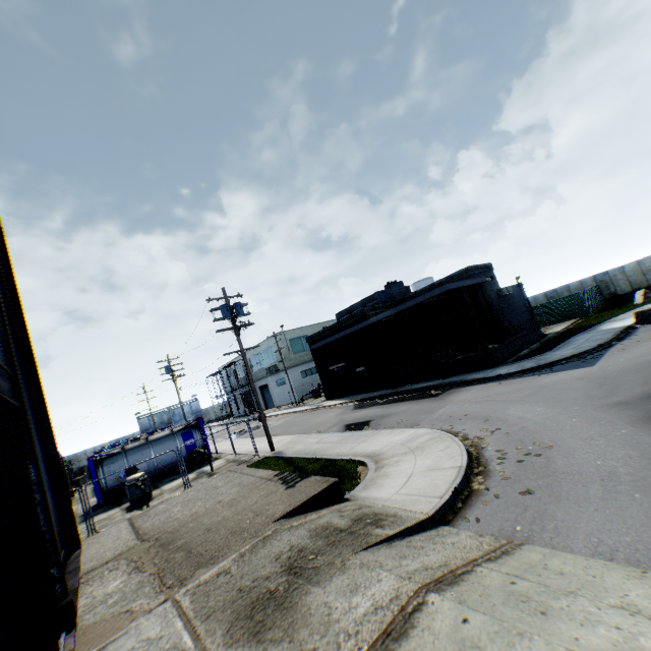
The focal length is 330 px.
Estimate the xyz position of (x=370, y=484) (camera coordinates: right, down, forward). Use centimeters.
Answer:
(128, 450, 920)

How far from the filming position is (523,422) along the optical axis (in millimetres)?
10445

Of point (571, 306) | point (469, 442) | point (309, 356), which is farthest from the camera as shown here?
point (309, 356)

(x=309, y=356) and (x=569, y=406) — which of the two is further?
(x=309, y=356)

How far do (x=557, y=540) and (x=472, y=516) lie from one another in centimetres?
161

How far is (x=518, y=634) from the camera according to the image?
3.18m

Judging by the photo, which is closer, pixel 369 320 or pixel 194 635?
pixel 194 635

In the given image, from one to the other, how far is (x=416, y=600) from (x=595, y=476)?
4856 millimetres

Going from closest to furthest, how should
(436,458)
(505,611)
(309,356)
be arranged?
1. (505,611)
2. (436,458)
3. (309,356)

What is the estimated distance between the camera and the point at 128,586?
6.98 metres

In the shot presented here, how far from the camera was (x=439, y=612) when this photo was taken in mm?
3715

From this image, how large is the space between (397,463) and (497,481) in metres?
3.25

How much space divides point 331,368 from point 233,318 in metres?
16.0

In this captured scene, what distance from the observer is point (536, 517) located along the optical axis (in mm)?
5828

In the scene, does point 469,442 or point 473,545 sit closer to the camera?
point 473,545

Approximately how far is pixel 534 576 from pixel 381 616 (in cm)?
206

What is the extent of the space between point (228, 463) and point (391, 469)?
42.3ft

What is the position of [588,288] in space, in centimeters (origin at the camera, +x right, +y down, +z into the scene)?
(2686, -379, 3325)

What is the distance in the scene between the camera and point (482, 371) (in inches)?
809

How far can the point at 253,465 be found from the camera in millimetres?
16484

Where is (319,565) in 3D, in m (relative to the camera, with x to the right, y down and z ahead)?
(-0.09, 3.97, 5.39)

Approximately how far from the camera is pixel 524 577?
13.8ft

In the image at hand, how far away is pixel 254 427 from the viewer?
3488cm
